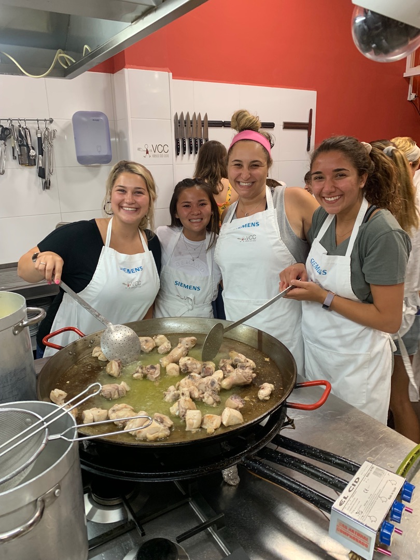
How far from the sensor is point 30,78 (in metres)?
3.10

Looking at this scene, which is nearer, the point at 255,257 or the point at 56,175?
the point at 255,257

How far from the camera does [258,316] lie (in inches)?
79.1

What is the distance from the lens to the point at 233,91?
4000 mm

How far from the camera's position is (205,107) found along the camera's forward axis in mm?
3879

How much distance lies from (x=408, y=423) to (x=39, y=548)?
239cm

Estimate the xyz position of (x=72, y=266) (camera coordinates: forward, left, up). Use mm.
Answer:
(1875, 649, 65)

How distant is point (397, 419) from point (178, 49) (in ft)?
11.6

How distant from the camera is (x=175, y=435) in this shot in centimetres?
107

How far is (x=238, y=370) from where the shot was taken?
131 cm

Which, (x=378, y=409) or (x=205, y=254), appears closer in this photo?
(x=378, y=409)

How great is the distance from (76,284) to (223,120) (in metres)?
2.77

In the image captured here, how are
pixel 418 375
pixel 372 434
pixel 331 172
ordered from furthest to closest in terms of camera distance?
pixel 418 375, pixel 331 172, pixel 372 434

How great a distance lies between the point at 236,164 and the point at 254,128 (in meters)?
0.20

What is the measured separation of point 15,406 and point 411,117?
6177 mm

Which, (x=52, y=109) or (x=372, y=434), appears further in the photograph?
(x=52, y=109)

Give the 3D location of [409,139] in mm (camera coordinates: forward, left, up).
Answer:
(2920, -1464, 1034)

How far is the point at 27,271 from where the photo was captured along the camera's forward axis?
1763 mm

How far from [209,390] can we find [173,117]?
3.03 m

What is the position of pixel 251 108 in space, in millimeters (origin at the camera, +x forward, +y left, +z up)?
(4141, -435, 1784)

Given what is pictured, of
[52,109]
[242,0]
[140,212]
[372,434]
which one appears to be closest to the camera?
[372,434]

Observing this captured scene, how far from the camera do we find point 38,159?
126 inches

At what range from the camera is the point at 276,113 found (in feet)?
14.2
